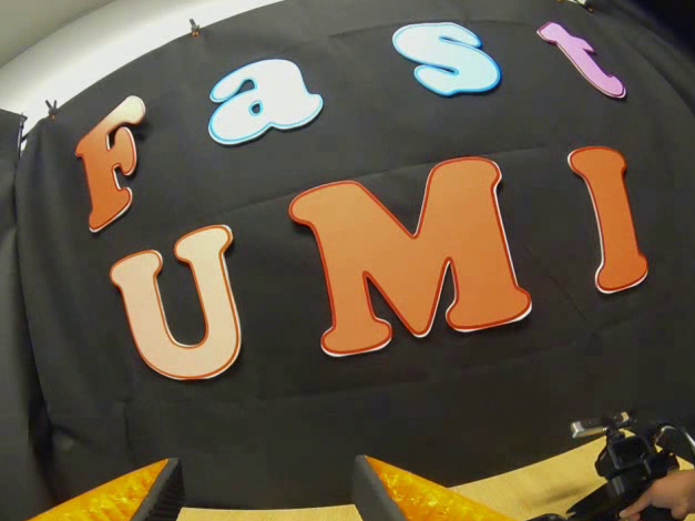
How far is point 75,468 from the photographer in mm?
524

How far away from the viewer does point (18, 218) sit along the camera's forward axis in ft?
2.096

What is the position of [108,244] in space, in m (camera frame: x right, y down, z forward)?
(-0.501, -0.056, 0.630)

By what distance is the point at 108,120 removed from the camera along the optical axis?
2.161ft

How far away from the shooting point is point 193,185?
0.613 m

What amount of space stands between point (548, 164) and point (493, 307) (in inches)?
12.22

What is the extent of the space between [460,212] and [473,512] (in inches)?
20.66

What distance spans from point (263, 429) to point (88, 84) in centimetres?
115.6

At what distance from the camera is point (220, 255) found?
59.0 cm

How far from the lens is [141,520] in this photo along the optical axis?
6.9 centimetres

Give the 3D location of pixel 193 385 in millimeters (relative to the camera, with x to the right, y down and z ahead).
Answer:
(-285, 265, 581)

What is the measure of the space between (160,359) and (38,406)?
41.9 centimetres

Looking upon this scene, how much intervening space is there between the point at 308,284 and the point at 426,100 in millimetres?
441

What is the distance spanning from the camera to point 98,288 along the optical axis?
62.3cm

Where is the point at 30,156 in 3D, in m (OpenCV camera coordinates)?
(-0.862, -0.395, 0.675)

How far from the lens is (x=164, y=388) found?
1.928ft

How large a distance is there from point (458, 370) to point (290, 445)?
0.344 meters

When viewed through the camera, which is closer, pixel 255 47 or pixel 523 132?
pixel 523 132

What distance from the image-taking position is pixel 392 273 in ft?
1.841
